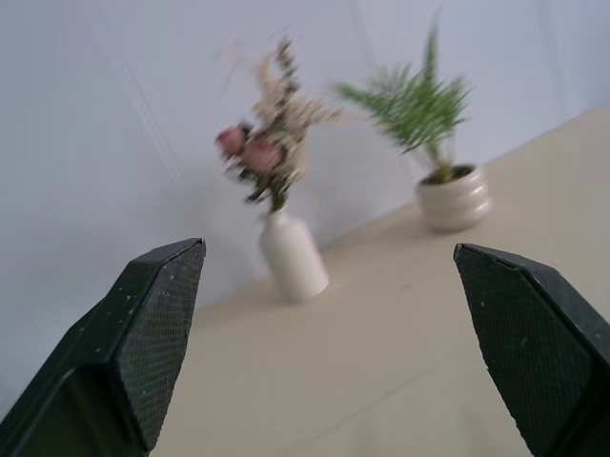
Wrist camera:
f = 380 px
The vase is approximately 0.084 m in width.
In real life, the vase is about 0.149 m long.
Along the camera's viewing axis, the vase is 0.583 m out.
